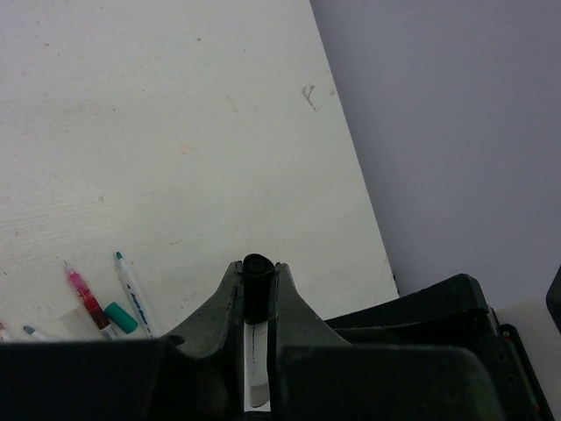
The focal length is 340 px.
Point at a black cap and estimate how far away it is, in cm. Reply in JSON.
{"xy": [258, 269], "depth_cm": 13.0}
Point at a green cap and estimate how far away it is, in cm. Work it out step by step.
Location: (116, 313)
Edge pixels: (107, 305), (134, 330)
Span in pixels = √((134 - 107)² + (330 - 305)²) = 37 px
Physical span ≈ 3.2 cm
Depth = focal length · physical span / span in pixels = 340 · 3.2 / 37 = 29.4 cm
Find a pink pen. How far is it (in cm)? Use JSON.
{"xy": [84, 294], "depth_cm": 28.5}
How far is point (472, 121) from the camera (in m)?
0.556
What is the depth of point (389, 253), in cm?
70.0
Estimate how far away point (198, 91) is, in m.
0.417
